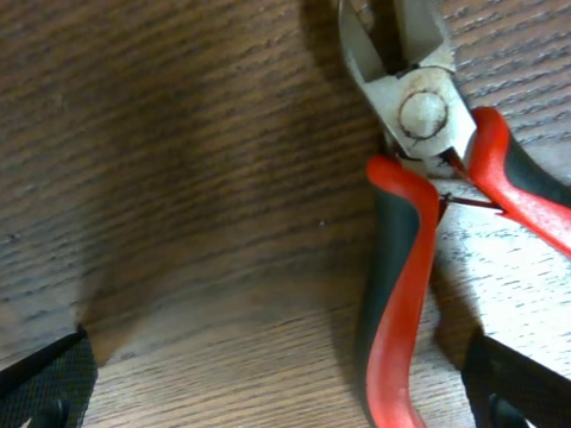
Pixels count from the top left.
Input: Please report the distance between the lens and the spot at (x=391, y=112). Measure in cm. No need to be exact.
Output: Roughly 7 cm.
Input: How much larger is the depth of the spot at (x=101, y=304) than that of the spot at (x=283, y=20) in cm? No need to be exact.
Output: 2 cm.
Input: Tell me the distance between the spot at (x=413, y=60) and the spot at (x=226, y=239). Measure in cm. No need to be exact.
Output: Straight line: 5 cm.
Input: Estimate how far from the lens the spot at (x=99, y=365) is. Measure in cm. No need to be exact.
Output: Roughly 10 cm from the viewpoint.
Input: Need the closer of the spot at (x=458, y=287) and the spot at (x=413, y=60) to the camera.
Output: The spot at (x=413, y=60) is in front.
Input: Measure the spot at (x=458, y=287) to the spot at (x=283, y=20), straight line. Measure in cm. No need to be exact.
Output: 7 cm or so.
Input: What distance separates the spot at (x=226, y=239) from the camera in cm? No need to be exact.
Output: The camera is 8 cm from the spot at (x=226, y=239).
